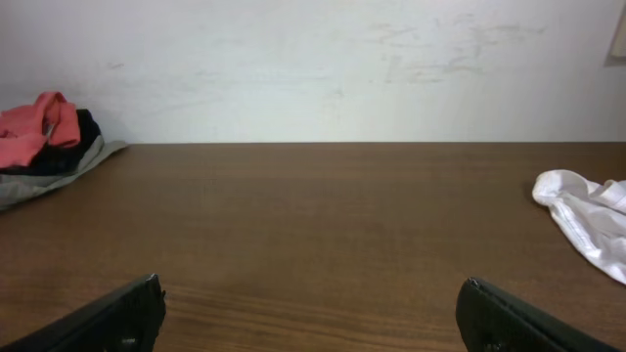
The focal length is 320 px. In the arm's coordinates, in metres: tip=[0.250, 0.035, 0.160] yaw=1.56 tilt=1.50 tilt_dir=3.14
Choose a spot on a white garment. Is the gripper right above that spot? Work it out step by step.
White garment: at (585, 204)
Where the gripper would land: below the image
Gap right in the image ≈ 0.302 m
Gap up in the image ≈ 0.239 m
Image right, in the arm's axes = (cos(yaw), sin(yaw)) = (cos(1.56), sin(1.56)) = (0.011, 1.000)
Image up, in the arm's axes = (-sin(yaw), cos(yaw)) = (-1.000, 0.011)
Move = gap right × image right + gap up × image up = 0.302 × (0.011, 1.000) + 0.239 × (-1.000, 0.011) = (-0.236, 0.305) m
New position = tip + move = (0.250, 0.035) + (-0.236, 0.305) = (0.014, 0.340) m
Length of the move = √((-0.236)² + 0.305²) = 0.386 m
Lined up (within 0.02 m)? 0.386 ≥ 0.02, so no
